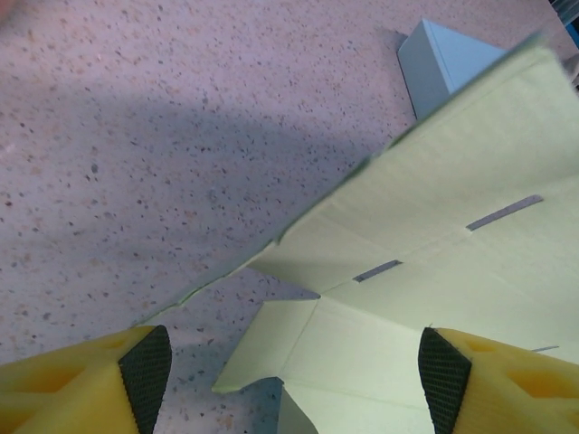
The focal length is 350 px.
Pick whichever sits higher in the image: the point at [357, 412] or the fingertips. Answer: the fingertips
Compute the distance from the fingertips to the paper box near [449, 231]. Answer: 57mm
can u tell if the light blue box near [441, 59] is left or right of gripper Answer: right
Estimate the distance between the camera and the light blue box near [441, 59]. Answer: 301mm
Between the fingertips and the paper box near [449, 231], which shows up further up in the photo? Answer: the paper box near [449, 231]
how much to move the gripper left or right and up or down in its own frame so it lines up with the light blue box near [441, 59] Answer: 124mm to the right / 57mm up
